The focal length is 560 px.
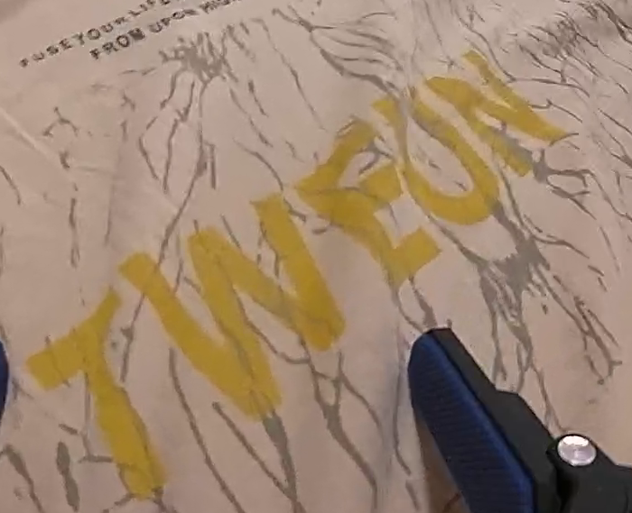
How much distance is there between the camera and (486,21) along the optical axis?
200 mm

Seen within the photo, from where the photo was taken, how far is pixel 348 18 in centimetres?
18.7

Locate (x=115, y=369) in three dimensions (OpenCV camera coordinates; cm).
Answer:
(-4.3, 2.6, 11.4)

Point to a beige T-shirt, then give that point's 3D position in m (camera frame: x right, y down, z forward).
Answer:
(215, 91), at (-0.030, -0.050, 0.160)

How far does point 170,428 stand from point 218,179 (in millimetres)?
66

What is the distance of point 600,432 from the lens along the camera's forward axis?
0.12 meters

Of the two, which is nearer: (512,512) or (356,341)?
(512,512)

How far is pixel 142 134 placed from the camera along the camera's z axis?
14.8 centimetres

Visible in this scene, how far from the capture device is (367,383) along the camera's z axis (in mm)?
122

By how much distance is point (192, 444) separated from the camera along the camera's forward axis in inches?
4.33

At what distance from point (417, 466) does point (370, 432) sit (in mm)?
13

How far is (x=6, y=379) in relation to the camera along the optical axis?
0.11m

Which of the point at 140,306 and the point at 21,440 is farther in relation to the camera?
the point at 140,306

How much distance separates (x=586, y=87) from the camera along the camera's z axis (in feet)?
0.62

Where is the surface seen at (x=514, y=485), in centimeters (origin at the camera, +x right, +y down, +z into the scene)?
(3.2, 3.6, 7.7)

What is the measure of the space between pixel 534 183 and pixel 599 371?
0.06 m

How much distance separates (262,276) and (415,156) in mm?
60

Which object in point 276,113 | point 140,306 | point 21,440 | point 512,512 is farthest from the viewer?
point 276,113
